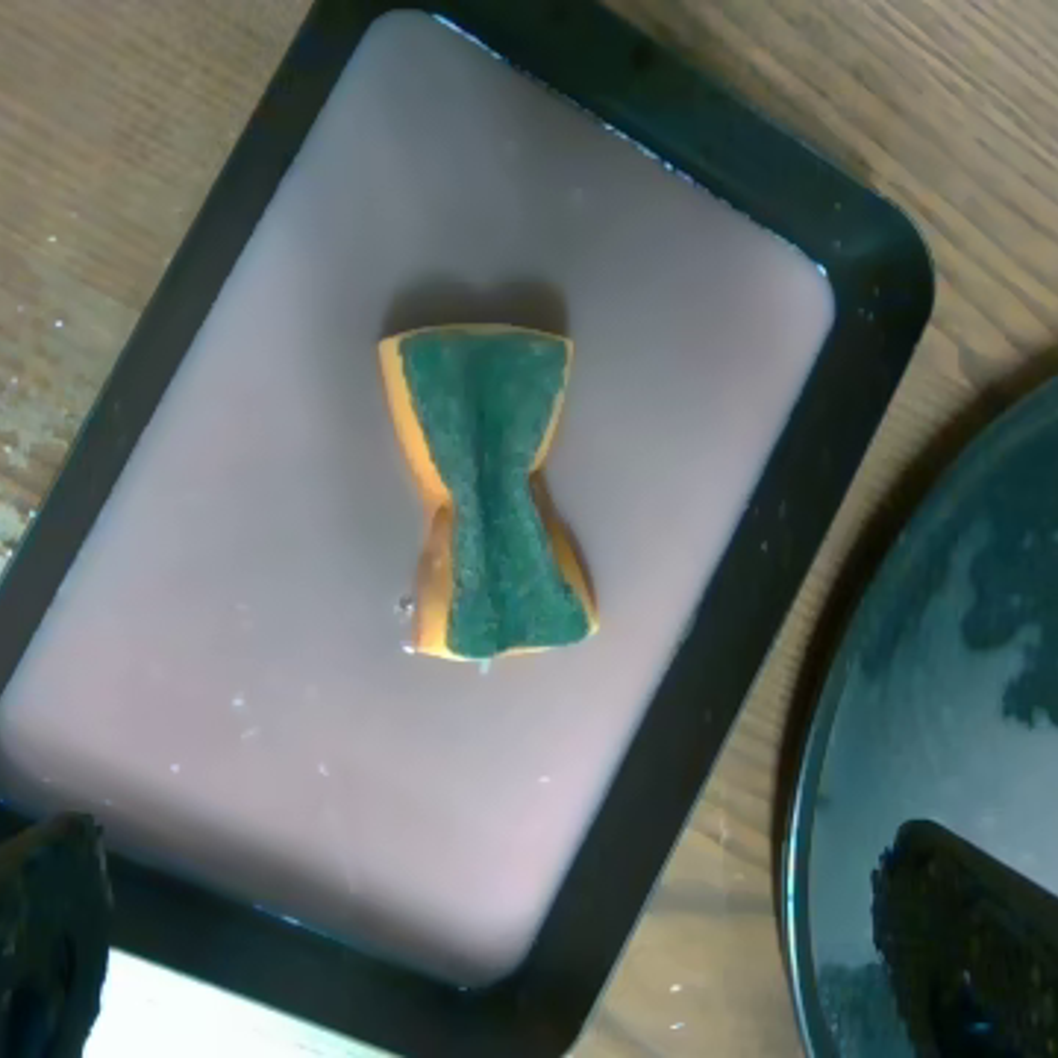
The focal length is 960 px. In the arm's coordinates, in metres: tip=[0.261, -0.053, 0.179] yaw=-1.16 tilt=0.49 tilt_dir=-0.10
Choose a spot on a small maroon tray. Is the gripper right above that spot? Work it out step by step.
Small maroon tray: at (286, 592)
Going straight down, the gripper lands at: (325, 627)
Offset right in the picture ~ -0.012 m
Offset up in the picture ~ 0.011 m
Picture right, in the arm's axes = (cos(yaw), sin(yaw)) = (cos(-1.16), sin(-1.16)) = (0.399, -0.917)
Picture up, in the arm's axes = (-sin(yaw), cos(yaw)) = (0.917, 0.399)
Move = offset right * picture right + offset up * picture up = -0.012 * (0.399, -0.917) + 0.011 * (0.917, 0.399) = (0.005, 0.015) m
Goal = tip + move = (0.261, -0.053) + (0.005, 0.015) = (0.266, -0.038) m
Distance to move = sqrt(0.005**2 + 0.015**2) = 0.016 m
Lined up (within 0.02 m)? 0.016 < 0.02, so yes
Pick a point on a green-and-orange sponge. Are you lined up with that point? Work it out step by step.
Green-and-orange sponge: at (489, 489)
Going straight down, the gripper lands at: (325, 627)
Offset right in the picture ~ 0.040 m
Offset up in the picture ~ 0.041 m
Picture right, in the arm's axes = (cos(yaw), sin(yaw)) = (cos(-1.16), sin(-1.16)) = (0.399, -0.917)
Picture up, in the arm's axes = (-sin(yaw), cos(yaw)) = (0.917, 0.399)
Move = offset right * picture right + offset up * picture up = 0.040 * (0.399, -0.917) + 0.041 * (0.917, 0.399) = (0.054, -0.020) m
Goal = tip + move = (0.261, -0.053) + (0.054, -0.020) = (0.315, -0.073) m
Distance to move = sqrt(0.054**2 + (-0.020)**2) = 0.058 m
Lined up (within 0.02 m)? 0.058 >= 0.02, so no
